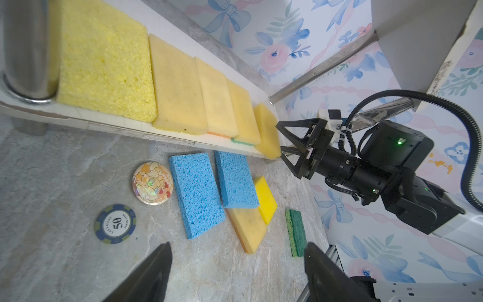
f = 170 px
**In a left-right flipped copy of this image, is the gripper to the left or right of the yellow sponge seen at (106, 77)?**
left

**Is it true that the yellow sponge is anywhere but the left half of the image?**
no

